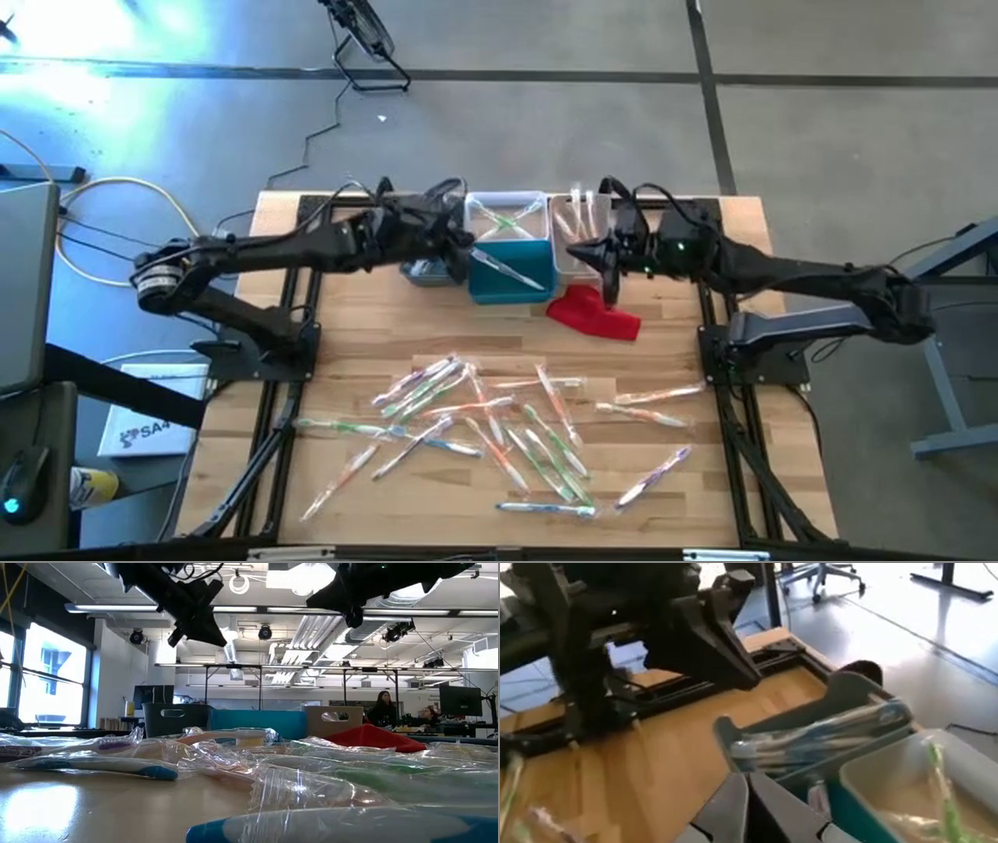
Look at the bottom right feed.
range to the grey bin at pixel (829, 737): 0.470 m.
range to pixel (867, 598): 3.242 m.
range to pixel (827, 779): 0.399 m.
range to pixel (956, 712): 1.905 m.
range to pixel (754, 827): 0.088 m.
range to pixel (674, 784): 0.520 m.
